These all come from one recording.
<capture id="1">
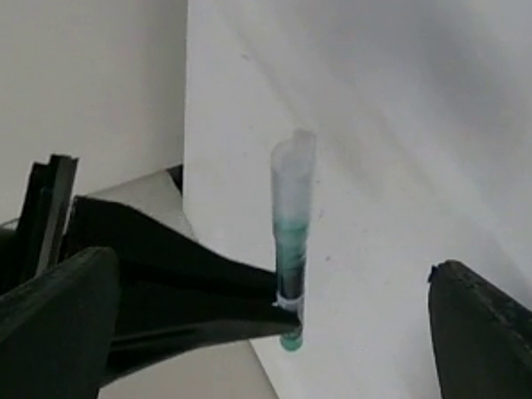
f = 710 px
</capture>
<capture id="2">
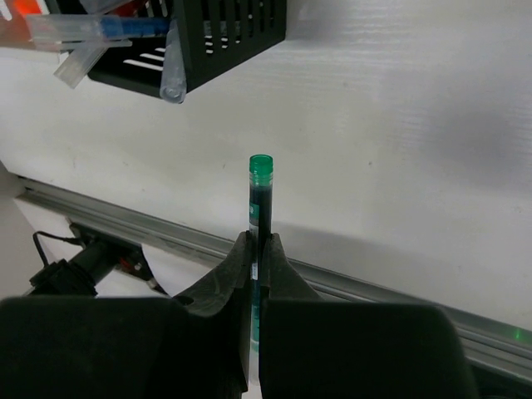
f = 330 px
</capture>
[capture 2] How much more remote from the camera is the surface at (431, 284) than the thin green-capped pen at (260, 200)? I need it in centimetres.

around 15.8cm

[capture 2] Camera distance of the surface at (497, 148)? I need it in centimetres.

around 20.0cm

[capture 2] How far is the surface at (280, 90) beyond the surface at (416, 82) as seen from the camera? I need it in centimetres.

around 4.9cm

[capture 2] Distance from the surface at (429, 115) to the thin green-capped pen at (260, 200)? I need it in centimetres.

around 14.1cm

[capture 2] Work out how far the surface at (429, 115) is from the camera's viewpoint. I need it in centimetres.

around 20.8cm

